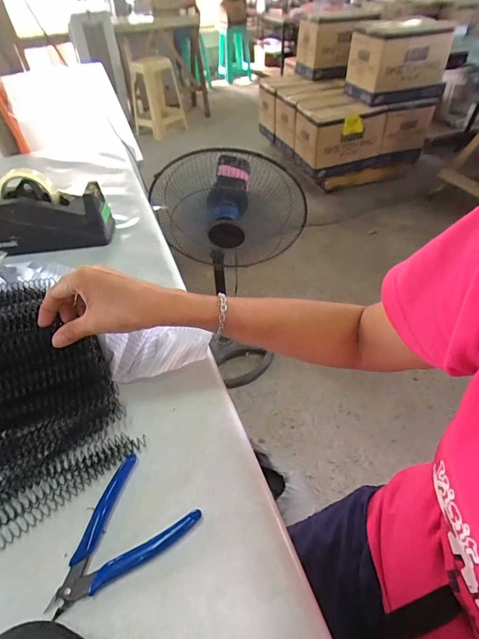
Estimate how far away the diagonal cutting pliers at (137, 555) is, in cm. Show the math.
Opposite edges: (134, 454), (53, 620)
True size across the line of sight ≈ 15.8 cm
Apparent size = sqrt((134 - 53)^2 + (620 - 454)^2) = 185 px
Focal length ≈ 370 px
Depth = focal length * true size / apparent size = 370 * 15.8 / 185 = 31.6 cm
